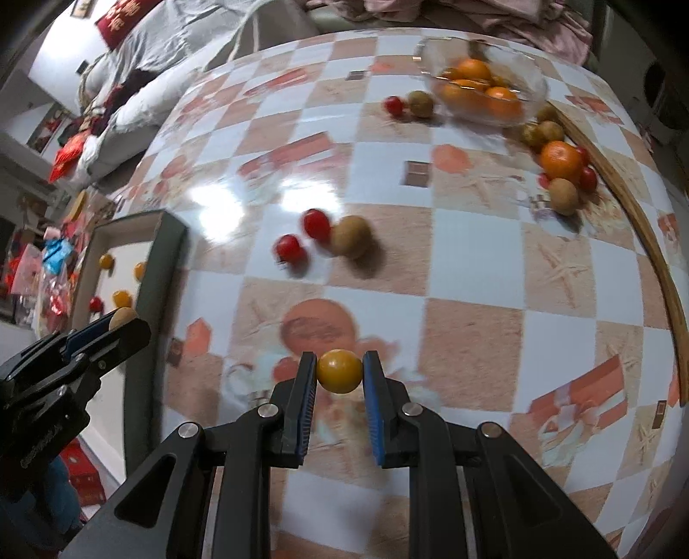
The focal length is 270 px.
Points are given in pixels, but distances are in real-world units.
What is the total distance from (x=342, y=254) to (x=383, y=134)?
0.401 feet

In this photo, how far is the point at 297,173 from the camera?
0.206 m

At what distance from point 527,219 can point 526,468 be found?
0.536 feet

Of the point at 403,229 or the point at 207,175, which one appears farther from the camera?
the point at 207,175

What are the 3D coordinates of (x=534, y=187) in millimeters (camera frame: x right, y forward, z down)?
(150, 150, -82)

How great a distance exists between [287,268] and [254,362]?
0.070 metres

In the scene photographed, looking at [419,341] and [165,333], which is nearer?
[419,341]

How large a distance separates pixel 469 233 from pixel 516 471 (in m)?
0.145

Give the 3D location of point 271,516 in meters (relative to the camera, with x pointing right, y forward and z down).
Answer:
(-0.049, 0.140, 0.165)

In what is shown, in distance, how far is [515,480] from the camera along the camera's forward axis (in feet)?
0.157

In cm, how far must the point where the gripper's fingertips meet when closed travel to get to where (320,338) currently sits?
4.0

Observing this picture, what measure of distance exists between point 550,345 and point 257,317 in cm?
19.9

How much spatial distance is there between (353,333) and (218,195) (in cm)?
18.6

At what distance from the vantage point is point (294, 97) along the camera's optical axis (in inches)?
9.55

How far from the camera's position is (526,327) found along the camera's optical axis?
0.133m

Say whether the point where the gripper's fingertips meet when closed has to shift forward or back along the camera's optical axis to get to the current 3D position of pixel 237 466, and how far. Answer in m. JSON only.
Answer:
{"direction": "back", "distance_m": 0.075}

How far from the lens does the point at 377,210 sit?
0.583ft

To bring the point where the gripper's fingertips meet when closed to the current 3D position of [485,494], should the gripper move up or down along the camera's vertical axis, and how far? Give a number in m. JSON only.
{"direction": "down", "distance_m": 0.017}

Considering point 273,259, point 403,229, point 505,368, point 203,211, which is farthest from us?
point 203,211

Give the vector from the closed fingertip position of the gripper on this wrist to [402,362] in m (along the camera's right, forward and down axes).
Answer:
(0.036, 0.020, 0.004)

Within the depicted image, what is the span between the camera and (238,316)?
18.6cm

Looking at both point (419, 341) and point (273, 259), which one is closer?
point (419, 341)

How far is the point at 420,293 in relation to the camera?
0.513 ft

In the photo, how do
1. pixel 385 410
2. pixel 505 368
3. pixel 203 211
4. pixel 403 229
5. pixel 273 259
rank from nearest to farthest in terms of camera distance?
pixel 385 410, pixel 505 368, pixel 403 229, pixel 273 259, pixel 203 211

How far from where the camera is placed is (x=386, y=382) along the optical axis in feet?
0.311

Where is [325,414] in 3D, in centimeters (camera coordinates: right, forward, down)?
(-0.8, 15.3, 7.5)

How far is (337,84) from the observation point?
231 mm
